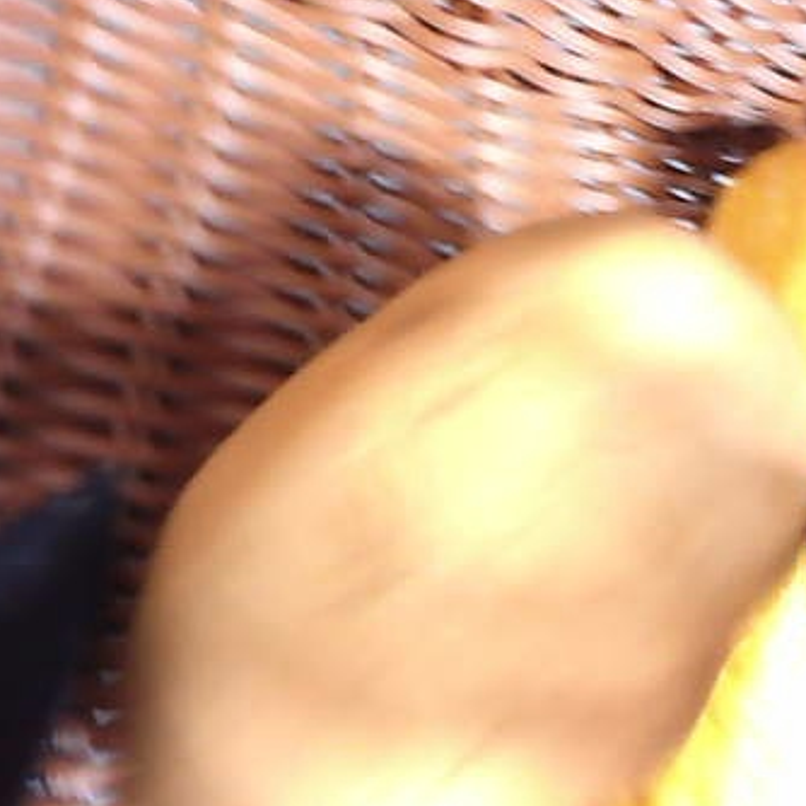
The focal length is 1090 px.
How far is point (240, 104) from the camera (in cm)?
18.7
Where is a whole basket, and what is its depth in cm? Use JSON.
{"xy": [49, 160], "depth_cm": 17.9}
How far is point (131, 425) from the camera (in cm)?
17.4
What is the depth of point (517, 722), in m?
0.099
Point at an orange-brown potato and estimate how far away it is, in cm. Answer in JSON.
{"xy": [452, 590], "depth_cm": 9.8}
